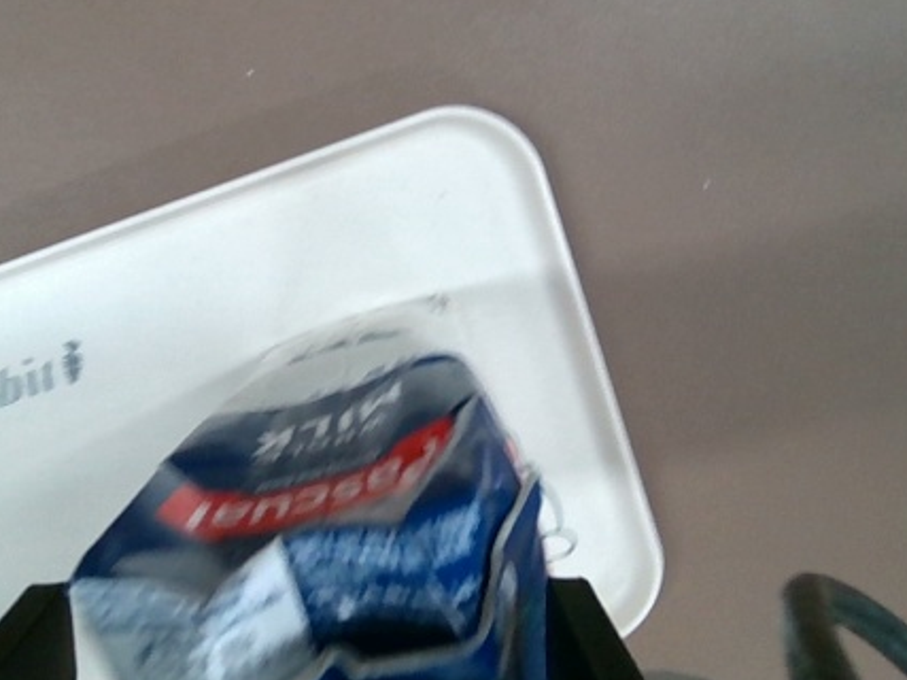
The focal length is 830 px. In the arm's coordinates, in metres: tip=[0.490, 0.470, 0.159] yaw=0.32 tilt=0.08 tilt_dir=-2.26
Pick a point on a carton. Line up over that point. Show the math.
Carton: pixel (306, 666)
Where the gripper would land: (310, 595)
Gap right in the picture ≈ 0.005 m
Gap up in the picture ≈ 0.014 m (as if seen from straight overhead; perspective puts the point's pixel below the landing spot)
Picture right, in the arm's axes = (cos(yaw), sin(yaw)) = (cos(0.32), sin(0.32)) = (0.949, 0.315)
Picture up, in the arm's axes = (-sin(yaw), cos(yaw)) = (-0.315, 0.949)
Move = gap right × picture right + gap up × picture up = 0.005 × (0.949, 0.315) + 0.014 × (-0.315, 0.949) = (0.000, 0.015) m
Goal = tip + move = (0.490, 0.470) + (0.000, 0.015) = (0.490, 0.485) m
Length of the move = √(0.000² + 0.015²) = 0.015 m
Lined up already (within 0.02 m)? 0.015 < 0.02, so yes
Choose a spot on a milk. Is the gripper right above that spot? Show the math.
Milk: pixel (336, 547)
Where the gripper would land: (310, 595)
Gap right in the picture ≈ 0.009 m
Gap up in the picture ≈ 0.031 m
Picture right, in the arm's axes = (cos(yaw), sin(yaw)) = (cos(0.32), sin(0.32)) = (0.949, 0.315)
Picture up, in the arm's axes = (-sin(yaw), cos(yaw)) = (-0.315, 0.949)
Move = gap right × picture right + gap up × picture up = 0.009 × (0.949, 0.315) + 0.031 × (-0.315, 0.949) = (-0.001, 0.032) m
Goal = tip + move = (0.490, 0.470) + (-0.001, 0.032) = (0.489, 0.502) m
Length of the move = √((-0.001)² + 0.032²) = 0.032 m
Lined up (within 0.02 m)? 0.032 ≥ 0.02, so no
